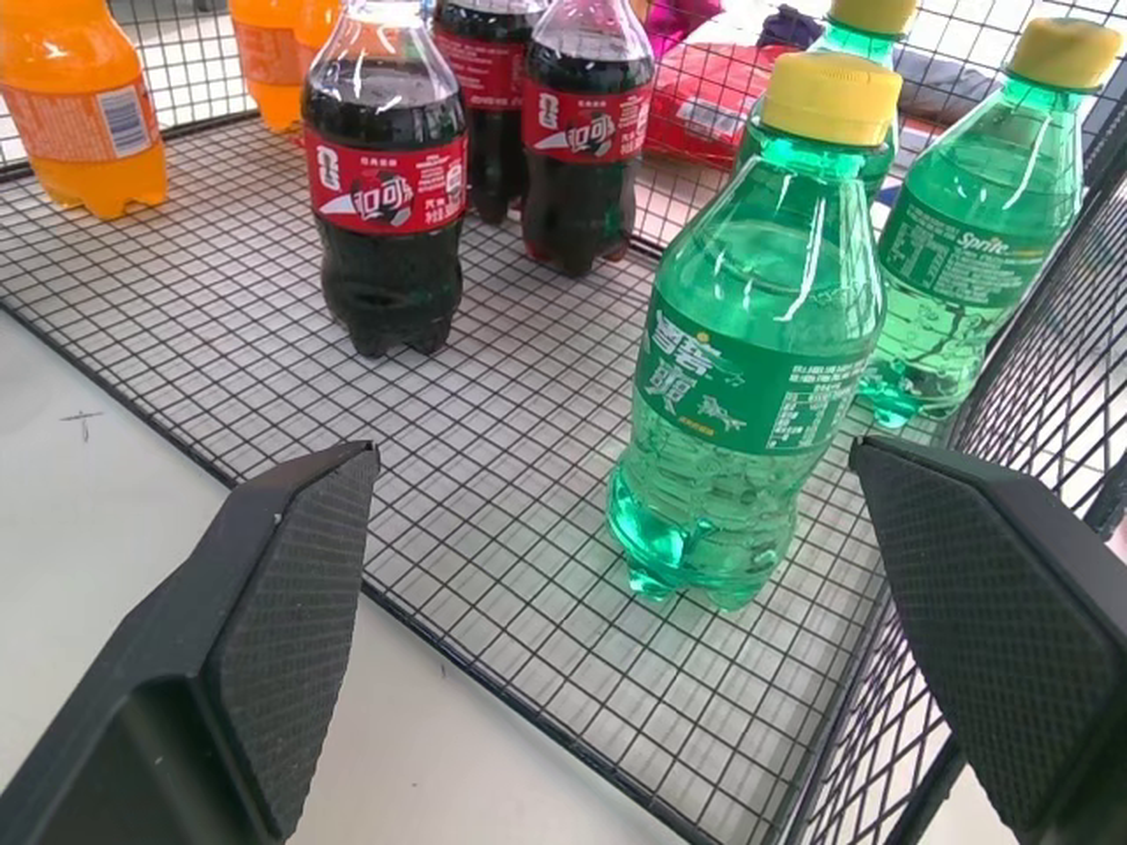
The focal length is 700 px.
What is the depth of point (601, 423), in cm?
31.0
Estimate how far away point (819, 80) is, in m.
0.148
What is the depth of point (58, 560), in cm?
22.8
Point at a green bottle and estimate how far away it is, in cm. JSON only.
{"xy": [863, 27], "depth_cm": 24.2}
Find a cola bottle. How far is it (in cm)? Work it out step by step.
Position in the image: (381, 104)
Edges: (310, 183), (466, 170)
Apparent size = sqrt((466 - 310)^2 + (183 - 170)^2) = 157 px
Real size: about 5.9 cm
Distance from the camera = focal length * real size / apparent size = 700 * 5.9 / 157 = 26.3 cm
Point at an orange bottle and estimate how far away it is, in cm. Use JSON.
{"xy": [73, 80], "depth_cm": 31.9}
